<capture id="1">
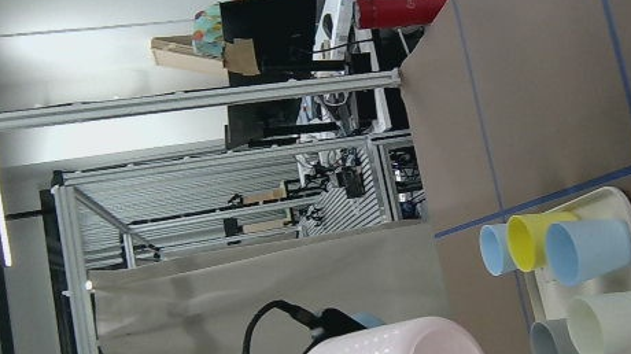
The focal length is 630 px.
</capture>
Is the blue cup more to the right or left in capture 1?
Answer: right
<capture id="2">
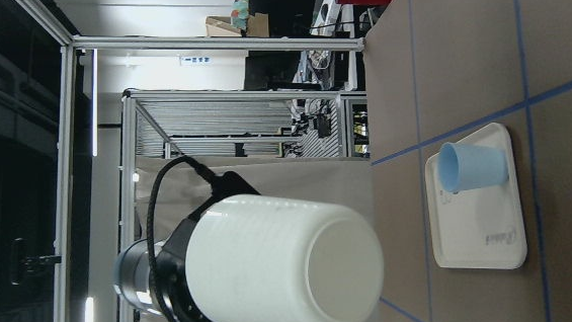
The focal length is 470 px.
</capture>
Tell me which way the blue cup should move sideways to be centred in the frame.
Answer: left
